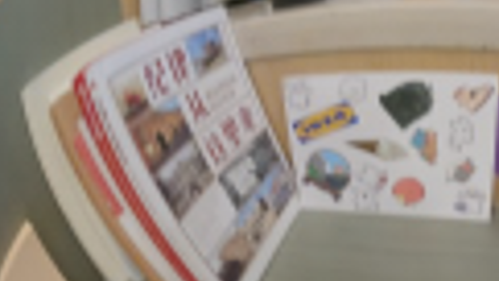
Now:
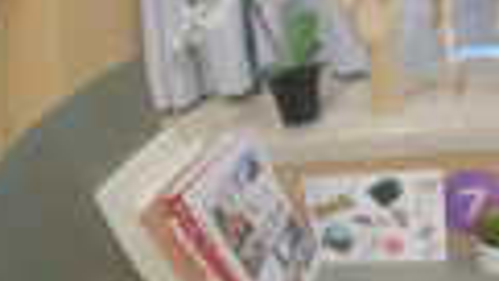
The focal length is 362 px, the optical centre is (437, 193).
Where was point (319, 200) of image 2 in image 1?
[306, 111]
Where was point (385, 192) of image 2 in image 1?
[407, 102]
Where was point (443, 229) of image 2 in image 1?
[489, 170]
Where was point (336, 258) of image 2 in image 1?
[323, 203]
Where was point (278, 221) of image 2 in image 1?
[238, 135]
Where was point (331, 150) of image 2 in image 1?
[330, 32]
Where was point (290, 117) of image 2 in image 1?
out of view
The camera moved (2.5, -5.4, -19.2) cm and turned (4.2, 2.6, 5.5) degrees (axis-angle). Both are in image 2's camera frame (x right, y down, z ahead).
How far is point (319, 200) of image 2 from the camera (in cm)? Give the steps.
In image 1: (306, 111)
Lens distortion: too large to triangulate
Depth: about 53.4 cm
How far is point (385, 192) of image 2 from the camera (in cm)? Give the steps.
In image 1: (407, 102)
Lens distortion: small
Corrected for the turn = (407, 102) rotated by (-4.2, -2.6, -5.5) degrees = (384, 133)
Disparity in y = 133 - 192 = -59 px
Pixels from centre = 133 - 193 = -60 px
Depth = (focal length * move down - pixels from centre * move ahead) / disparity = (362 * (-5.4) - (-60) * (-19.2)) / (-59) = (-1954.8 - 1152) / (-59) = -3106.8 / (-59) = 52.7 cm
